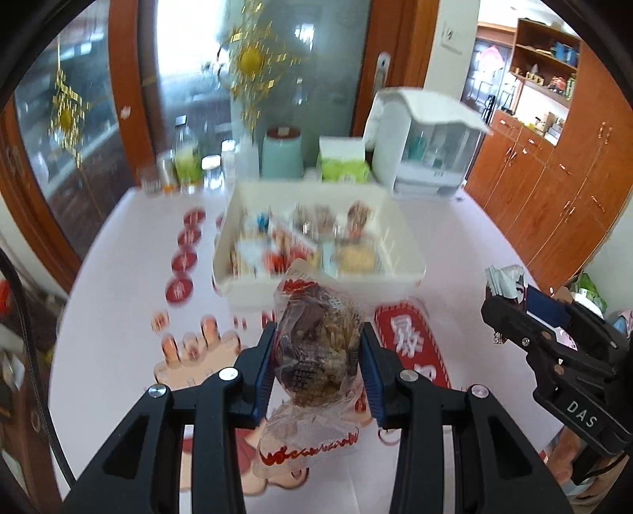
1. Please estimate how far the table at (x=110, y=284) lies from the white snack box at (x=399, y=221). Use cm. Tell me briefly.
~58.2 centimeters
2. Work out which of the white lidded case at (x=427, y=146) and the table at (x=110, y=284) is closer to the camera. Tell me briefly.
Closer: the table
3. For my depth test, please say which of the box stand bottles at (x=186, y=158) and the green-white carton at (x=343, y=160) is the farther object. Answer in a sentence.
The green-white carton is further.
4. The white snack box at (x=399, y=221) closer than 20 centimeters to the lens? True or false?
false
